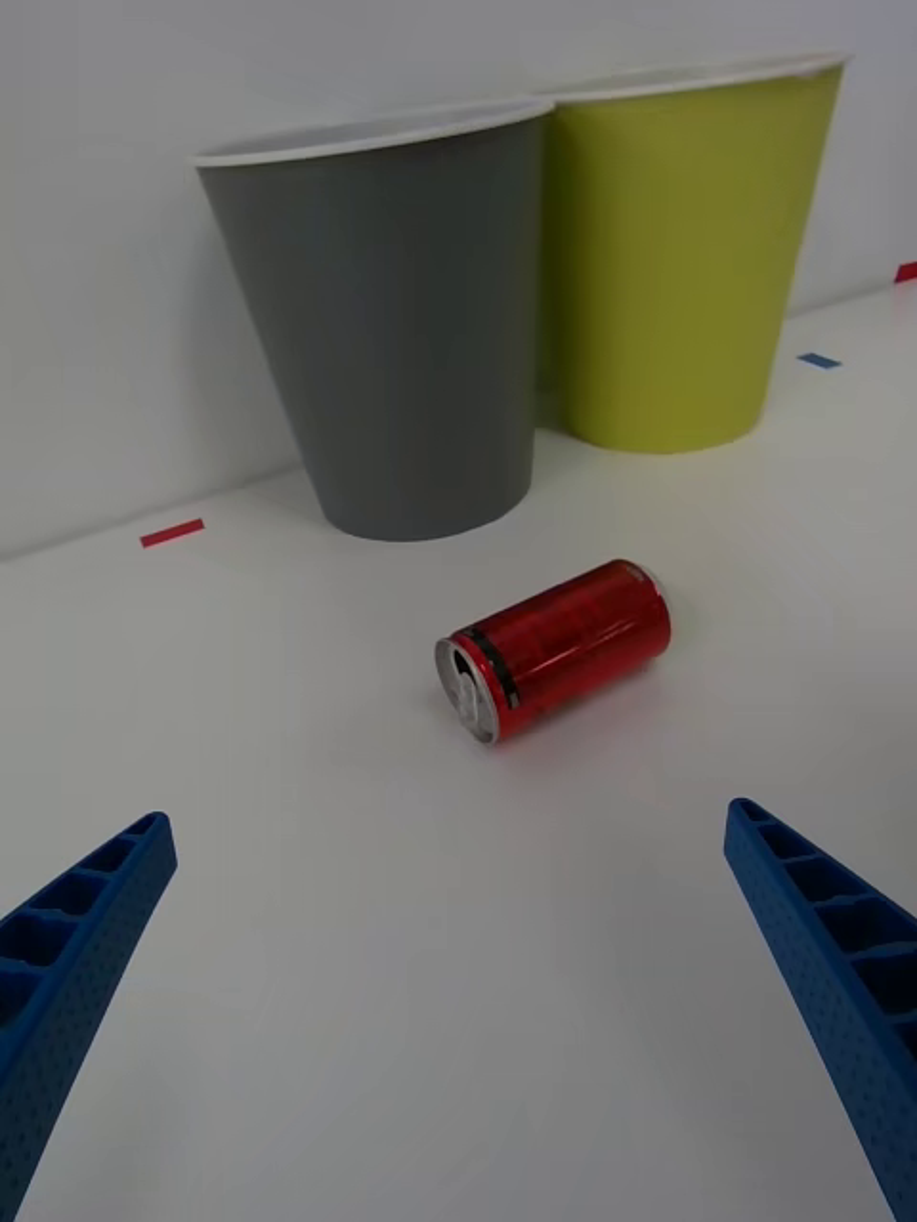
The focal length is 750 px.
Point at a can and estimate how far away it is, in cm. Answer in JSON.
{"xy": [558, 644], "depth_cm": 32.6}
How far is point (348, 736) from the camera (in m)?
0.357
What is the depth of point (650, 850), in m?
0.286
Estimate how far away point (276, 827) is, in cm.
31.7
